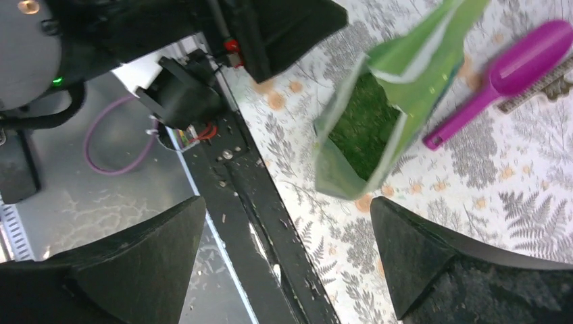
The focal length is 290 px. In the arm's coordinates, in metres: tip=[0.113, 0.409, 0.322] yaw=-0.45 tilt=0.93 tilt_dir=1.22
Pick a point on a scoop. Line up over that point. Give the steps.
Scoop: at (536, 54)
Where the gripper would land: (318, 186)
Gap right in the image ~ 0.294 m
Gap up in the image ~ 0.175 m
Image right, in the arm's axes = (cos(yaw), sin(yaw)) = (cos(-0.45), sin(-0.45)) = (0.900, -0.435)
Image up, in the arm's axes = (-sin(yaw), cos(yaw)) = (0.435, 0.900)
Move = gap right * image right + gap up * image up = 0.294 * (0.900, -0.435) + 0.175 * (0.435, 0.900) = (0.341, 0.030) m
Target = tip + move = (0.113, 0.409) + (0.341, 0.030) = (0.454, 0.439) m
Length of the move = sqrt(0.341**2 + 0.030**2) = 0.342 m
Lined up already (within 0.02 m)? 0.342 >= 0.02, so no
